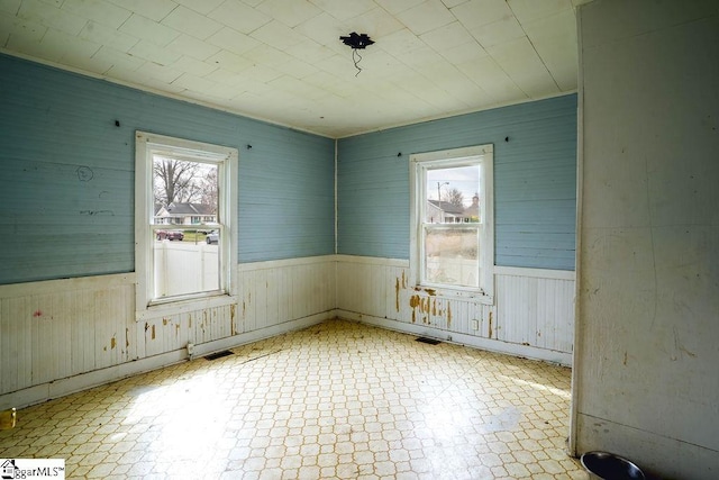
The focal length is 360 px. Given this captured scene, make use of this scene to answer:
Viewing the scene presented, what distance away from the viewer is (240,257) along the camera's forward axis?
14.5ft

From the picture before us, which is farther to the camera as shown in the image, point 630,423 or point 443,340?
point 443,340

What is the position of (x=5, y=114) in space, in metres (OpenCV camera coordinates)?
(-2.74, -0.97, 2.80)

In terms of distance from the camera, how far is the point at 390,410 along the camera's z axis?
2.86m

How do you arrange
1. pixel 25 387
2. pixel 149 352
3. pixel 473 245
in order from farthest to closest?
1. pixel 473 245
2. pixel 149 352
3. pixel 25 387

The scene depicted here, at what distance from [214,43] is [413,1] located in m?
1.49

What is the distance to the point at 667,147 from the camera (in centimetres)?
198

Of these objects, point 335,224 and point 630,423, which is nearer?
point 630,423

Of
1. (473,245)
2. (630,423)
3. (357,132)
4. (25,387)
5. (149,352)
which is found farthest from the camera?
(357,132)

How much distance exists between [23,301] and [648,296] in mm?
4409

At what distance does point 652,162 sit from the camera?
2.02 m

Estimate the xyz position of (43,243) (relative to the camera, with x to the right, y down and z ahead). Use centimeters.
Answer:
(-262, 3, 300)

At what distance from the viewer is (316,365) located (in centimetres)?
377

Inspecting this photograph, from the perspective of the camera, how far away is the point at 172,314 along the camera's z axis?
3.79m

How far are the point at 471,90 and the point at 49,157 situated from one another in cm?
386

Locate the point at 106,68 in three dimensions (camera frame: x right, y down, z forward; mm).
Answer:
(-2168, -1471, 3102)

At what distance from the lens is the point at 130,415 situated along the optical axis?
9.12 feet

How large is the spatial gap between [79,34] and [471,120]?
3753 mm

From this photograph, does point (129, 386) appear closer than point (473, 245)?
Yes

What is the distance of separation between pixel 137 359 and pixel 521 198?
431 cm

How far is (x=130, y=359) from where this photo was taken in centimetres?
349

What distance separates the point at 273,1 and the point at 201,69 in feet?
4.17

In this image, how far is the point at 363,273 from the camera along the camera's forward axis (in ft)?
17.5
